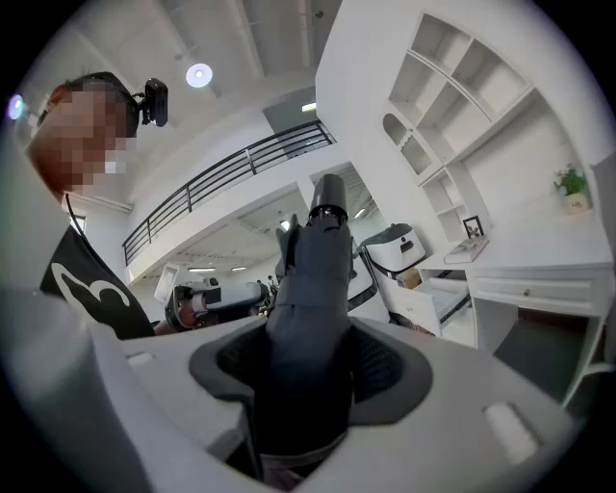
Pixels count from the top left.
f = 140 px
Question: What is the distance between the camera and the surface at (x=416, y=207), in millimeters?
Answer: 1350 mm.

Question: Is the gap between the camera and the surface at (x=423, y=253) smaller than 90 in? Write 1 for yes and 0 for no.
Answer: 1

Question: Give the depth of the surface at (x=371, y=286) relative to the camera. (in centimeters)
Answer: 130.2 cm.

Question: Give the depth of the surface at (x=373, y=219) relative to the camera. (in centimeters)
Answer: 656.7 cm.

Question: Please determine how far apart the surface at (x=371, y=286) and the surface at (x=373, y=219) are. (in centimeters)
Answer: 606.0 cm.

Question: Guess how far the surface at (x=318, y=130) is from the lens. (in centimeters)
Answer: 259.9 cm.

